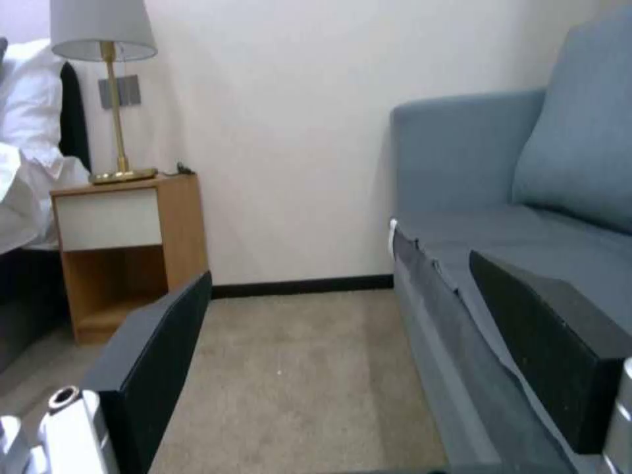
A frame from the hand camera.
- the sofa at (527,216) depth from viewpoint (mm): 847
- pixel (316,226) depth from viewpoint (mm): 1407
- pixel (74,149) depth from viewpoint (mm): 1353
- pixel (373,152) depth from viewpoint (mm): 1340
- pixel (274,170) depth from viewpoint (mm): 1381
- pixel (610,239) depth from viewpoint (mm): 638
